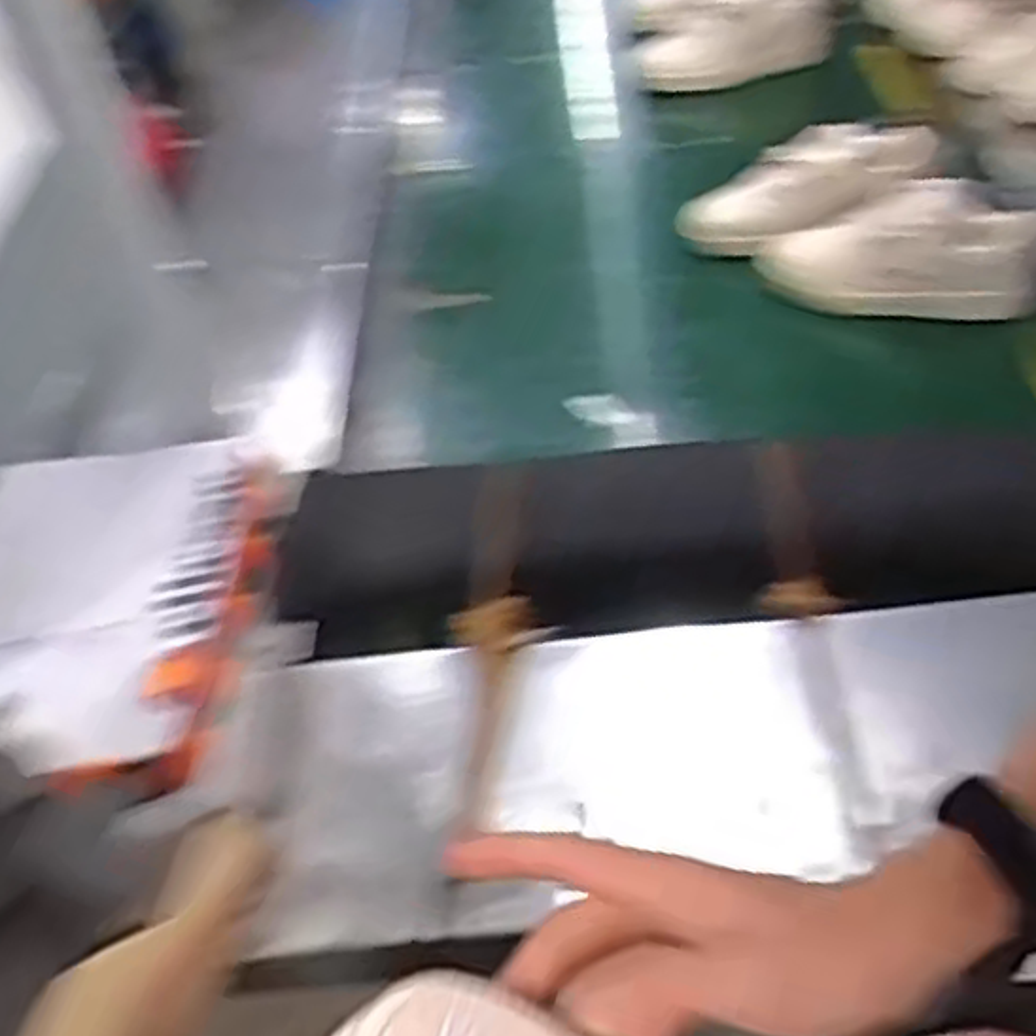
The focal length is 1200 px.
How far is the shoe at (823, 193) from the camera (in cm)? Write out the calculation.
Edges: (686, 240), (930, 127)
Physical span parallel to the image plane: about 29.3 cm
Apparent span = sqrt((930 - 686)^2 + (240 - 127)^2) = 269 px
Distance = focal length * physical span / apparent span = 1200 * 29.3 / 269 = 130.7 cm
